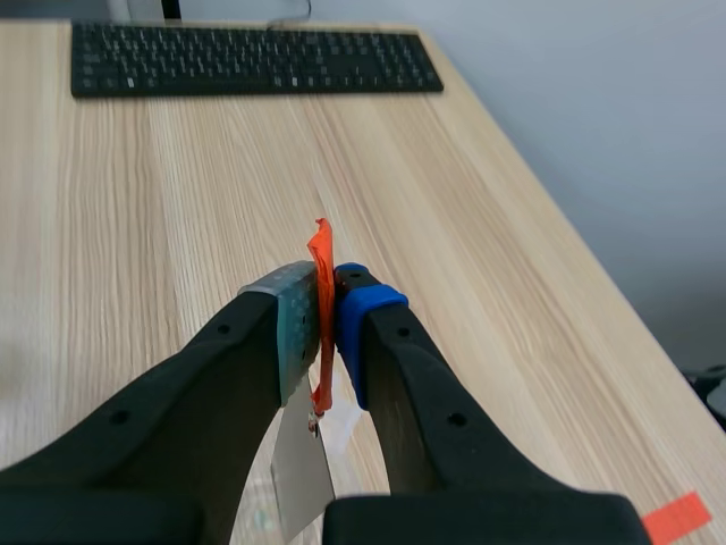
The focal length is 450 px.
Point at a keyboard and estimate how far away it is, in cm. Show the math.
Position in the image: (251, 59)
Edges: (72, 60), (430, 60)
Apparent size = 430 - 72 = 358 px
Physical size ~ 40.8 cm
Depth = focal length * physical size / apparent size = 450 * 40.8 / 358 = 51.3 cm
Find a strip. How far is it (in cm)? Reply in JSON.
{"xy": [324, 307], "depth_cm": 12.3}
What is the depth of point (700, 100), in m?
0.572
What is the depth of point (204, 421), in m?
0.074
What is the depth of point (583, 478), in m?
0.319
